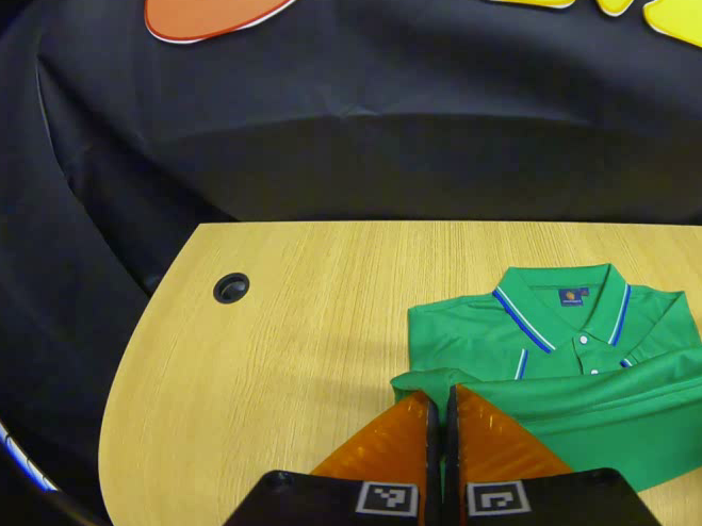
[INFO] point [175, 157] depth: 44.6 cm
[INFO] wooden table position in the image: [301, 365]
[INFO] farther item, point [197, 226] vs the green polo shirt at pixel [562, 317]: Point [197, 226]
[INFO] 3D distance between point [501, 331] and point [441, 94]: 30.7 cm
